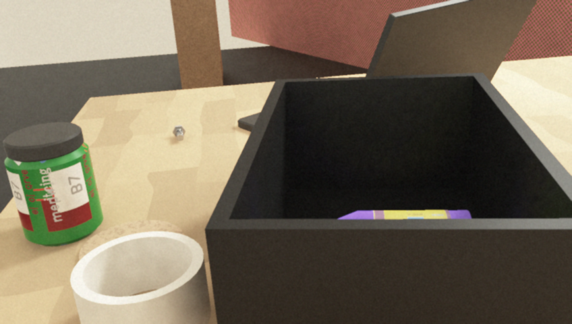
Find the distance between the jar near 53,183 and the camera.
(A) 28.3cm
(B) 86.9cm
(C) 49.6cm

(C) 49.6cm

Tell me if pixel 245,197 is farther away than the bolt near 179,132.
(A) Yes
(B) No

(B) No

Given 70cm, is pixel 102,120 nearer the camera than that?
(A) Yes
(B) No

(B) No

